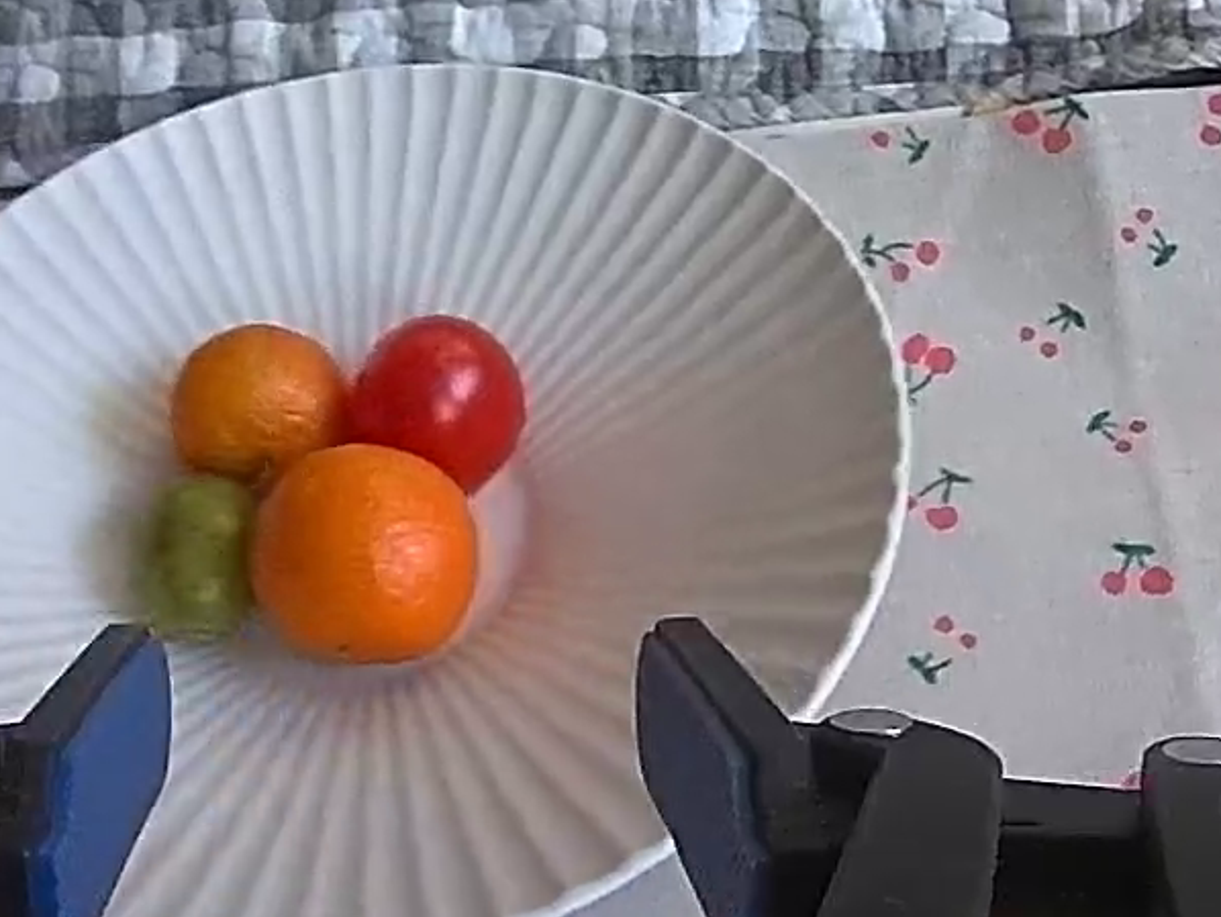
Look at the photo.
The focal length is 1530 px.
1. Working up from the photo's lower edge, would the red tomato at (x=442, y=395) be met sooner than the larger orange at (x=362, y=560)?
No
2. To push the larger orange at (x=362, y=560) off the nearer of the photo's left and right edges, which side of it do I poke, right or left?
Right
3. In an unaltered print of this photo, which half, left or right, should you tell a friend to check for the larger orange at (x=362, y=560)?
Left
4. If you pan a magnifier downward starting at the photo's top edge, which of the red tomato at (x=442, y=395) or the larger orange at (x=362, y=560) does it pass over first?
The red tomato
